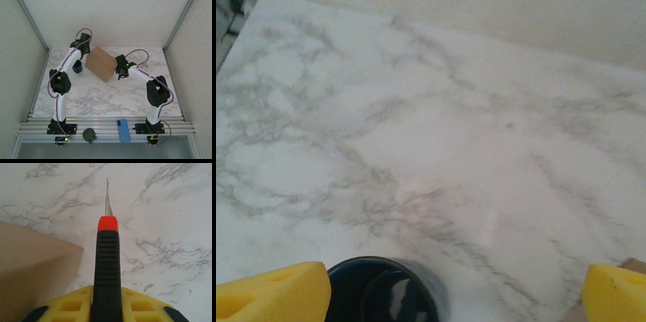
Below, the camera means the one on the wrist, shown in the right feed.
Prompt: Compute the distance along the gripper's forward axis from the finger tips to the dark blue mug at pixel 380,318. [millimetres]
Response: That'd be 98 millimetres.

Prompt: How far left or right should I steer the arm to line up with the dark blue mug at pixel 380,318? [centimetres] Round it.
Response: Roughly 6 centimetres to the left.

